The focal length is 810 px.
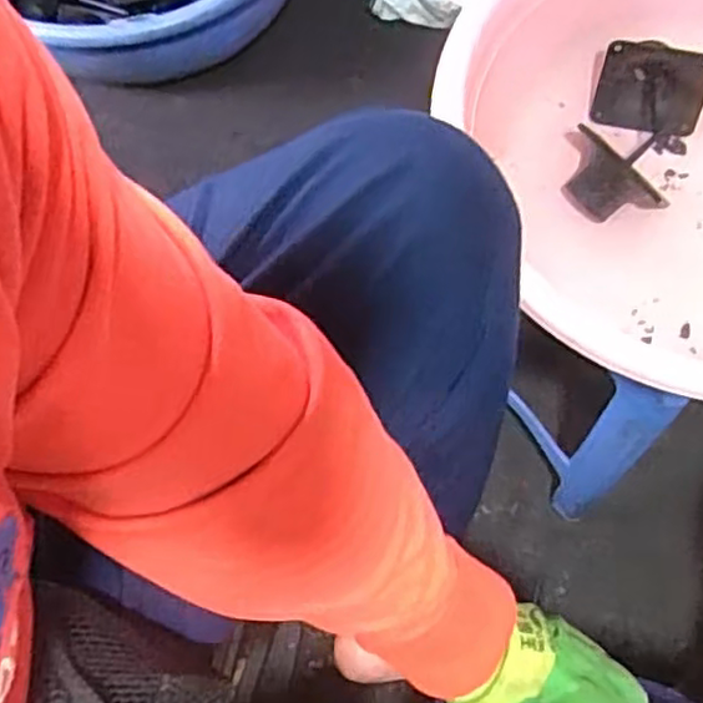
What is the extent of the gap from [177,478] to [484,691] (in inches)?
9.59

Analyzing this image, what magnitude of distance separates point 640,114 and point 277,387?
52.7 cm

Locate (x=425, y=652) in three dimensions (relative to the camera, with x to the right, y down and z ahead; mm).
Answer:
(39, 159, 420)

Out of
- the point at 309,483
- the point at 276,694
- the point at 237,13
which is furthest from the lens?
the point at 237,13

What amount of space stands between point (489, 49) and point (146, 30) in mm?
666

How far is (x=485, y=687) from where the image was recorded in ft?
1.429

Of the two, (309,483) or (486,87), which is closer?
(309,483)

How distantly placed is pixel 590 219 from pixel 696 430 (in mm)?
457

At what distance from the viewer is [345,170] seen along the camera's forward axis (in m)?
0.381

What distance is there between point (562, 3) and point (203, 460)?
1.854 ft

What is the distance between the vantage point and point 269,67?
4.501 ft

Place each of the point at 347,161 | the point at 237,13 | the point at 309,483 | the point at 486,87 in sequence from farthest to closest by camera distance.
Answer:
the point at 237,13
the point at 486,87
the point at 347,161
the point at 309,483

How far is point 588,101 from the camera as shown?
0.707m

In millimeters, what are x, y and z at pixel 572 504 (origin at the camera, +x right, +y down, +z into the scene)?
(282, 194, 1007)

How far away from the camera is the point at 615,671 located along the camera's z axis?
488mm

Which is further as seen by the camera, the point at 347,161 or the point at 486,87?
the point at 486,87

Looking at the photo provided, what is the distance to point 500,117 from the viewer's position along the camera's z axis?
68.4cm

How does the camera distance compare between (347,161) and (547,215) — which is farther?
(547,215)

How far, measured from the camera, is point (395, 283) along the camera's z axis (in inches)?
15.45

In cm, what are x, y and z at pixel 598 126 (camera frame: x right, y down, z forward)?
(21.6, -19.5, 69.4)

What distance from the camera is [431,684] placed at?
42.7 cm

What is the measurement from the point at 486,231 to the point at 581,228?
284mm

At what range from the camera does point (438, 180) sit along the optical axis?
0.392 metres
